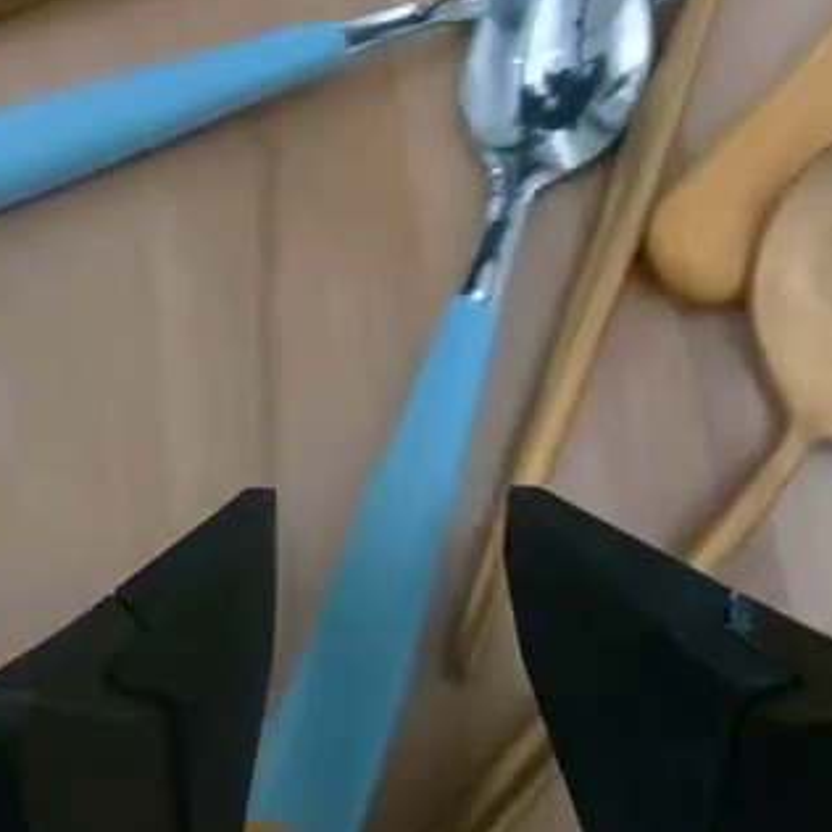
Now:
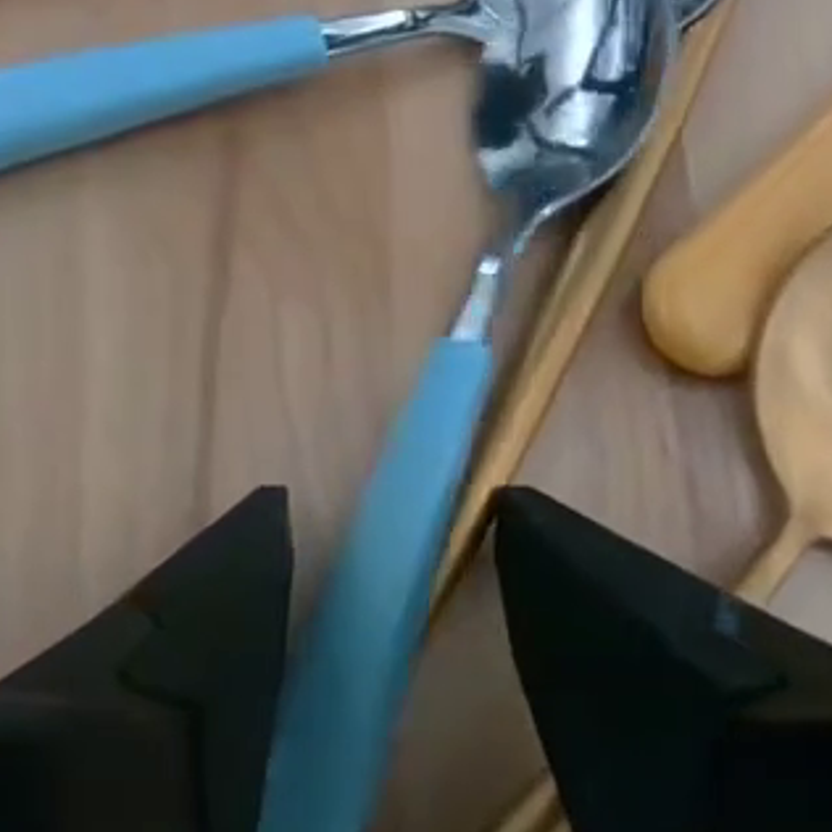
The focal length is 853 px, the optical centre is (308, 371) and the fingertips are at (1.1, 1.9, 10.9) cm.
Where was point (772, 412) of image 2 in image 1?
[771, 331]
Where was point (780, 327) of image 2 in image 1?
[772, 255]
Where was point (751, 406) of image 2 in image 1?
[752, 327]
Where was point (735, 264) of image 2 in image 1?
[730, 200]
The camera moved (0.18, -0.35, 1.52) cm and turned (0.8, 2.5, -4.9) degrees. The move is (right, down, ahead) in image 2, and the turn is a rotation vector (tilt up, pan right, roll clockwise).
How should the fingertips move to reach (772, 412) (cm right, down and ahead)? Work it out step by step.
In image 1: (771, 331)
Lens distortion: small
With the camera's turn undone = (771, 331) rotated by (-0.8, -2.5, 4.9) degrees = (725, 381)
Shift in x = 725 - 772 = -47 px
Pixels from centre = 725 - 308 = 417 px
Depth = (focal length × move right - pixels from centre × move ahead) / shift = (853 × 0.18 - 417 × 1.52) / (-47) = (153.54 - 633.84) / (-47) = -480.3 / (-47) = 10.2 cm
Right of the camera = (x - centre x) × depth / focal length = (772 - 308) × 10.2 / 853 = 5.5 cm
Down from the camera = (y - centre y) × depth / focal length = (412 - 371) × 10.2 / 853 = 0.5 cm
Offset = (right, down, depth) - fingertips = (5.5, 0.5, 10.2) - (1.1, 1.9, 10.9) = (4.4, -1.4, -0.7) cm
Would closing now pinch that exact spot? maybe
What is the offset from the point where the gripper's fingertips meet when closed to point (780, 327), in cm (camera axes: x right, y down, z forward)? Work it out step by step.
In image 1: (772, 255)
Lens distortion: small
With the camera's turn undone = (772, 255) rotated by (-0.8, -2.5, 4.9) degrees = (732, 307)
Shift in x = 732 - 780 = -48 px
Pixels from centre = 732 - 308 = 424 px
Depth = (focal length × move right - pixels from centre × move ahead) / shift = (853 × 0.18 - 424 × 1.52) / (-48) = (153.54 - 644.48) / (-48) = -490.94 / (-48) = 10.2 cm
Right of the camera = (x - centre x) × depth / focal length = (780 - 308) × 10.2 / 853 = 5.6 cm
Down from the camera = (y - centre y) × depth / focal length = (327 - 371) × 10.2 / 853 = -0.5 cm
Offset = (right, down, depth) - fingertips = (5.6, -0.5, 10.2) - (1.1, 1.9, 10.9) = (4.5, -2.4, -0.7) cm
Would closing now pinch that exact spot? no
